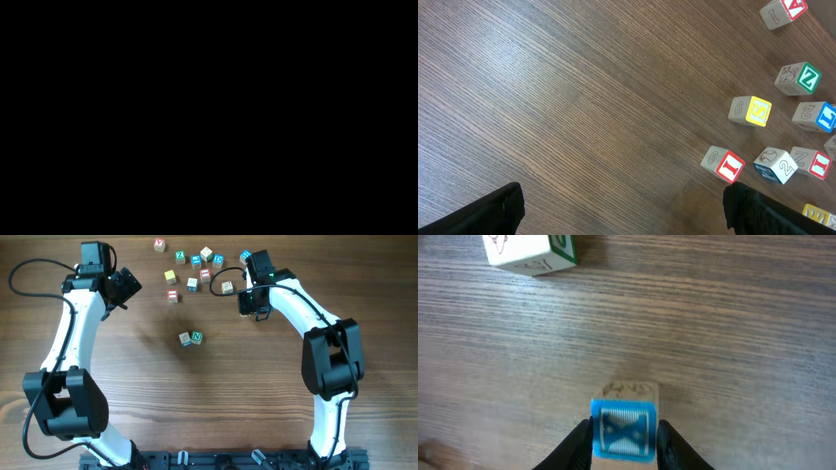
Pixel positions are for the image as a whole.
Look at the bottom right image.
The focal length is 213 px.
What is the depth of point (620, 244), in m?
0.112
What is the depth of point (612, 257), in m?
0.114
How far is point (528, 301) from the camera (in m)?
0.126
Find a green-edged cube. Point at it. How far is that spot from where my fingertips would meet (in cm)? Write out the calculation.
Where the fingertips would meet: pixel (624, 429), depth ≈ 9.5 cm
Green-edged cube: pixel (529, 251), depth ≈ 9.0 cm
Ahead = object depth - fingertip depth = 9.0 - 9.5 = -0.5 cm
Right of the fingertips ≈ -4.1 cm
Down from the fingertips ≈ -7.8 cm
Total distance = sqrt(ahead^2 + right^2 + down^2) = sqrt((-0.5)^2 + (-4.1)^2 + (-7.8)^2) = 8.8 cm
